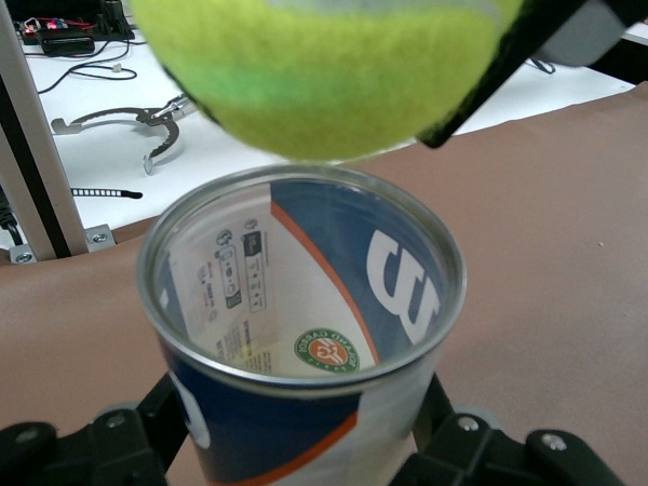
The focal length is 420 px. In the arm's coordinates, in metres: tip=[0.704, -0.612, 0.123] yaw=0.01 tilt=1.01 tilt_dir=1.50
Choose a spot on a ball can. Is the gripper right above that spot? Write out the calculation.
Ball can: at (307, 324)
Spot straight below the gripper: (304, 389)
Gap right in the image ≈ -0.001 m
Gap up in the image ≈ 0.020 m
Image right, in the arm's axes = (cos(yaw), sin(yaw)) = (cos(0.01), sin(0.01)) = (1.000, 0.010)
Image up, in the arm's axes = (-sin(yaw), cos(yaw)) = (-0.010, 1.000)
Move = gap right × image right + gap up × image up = -0.001 × (1.000, 0.010) + 0.020 × (-0.010, 1.000) = (-0.001, 0.020) m
New position = tip + move = (0.704, -0.612) + (-0.001, 0.020) = (0.703, -0.592) m
Length of the move = √((-0.001)² + 0.020²) = 0.02002 m
Lined up (within 0.02 m)? 0.02002 ≥ 0.02, so no
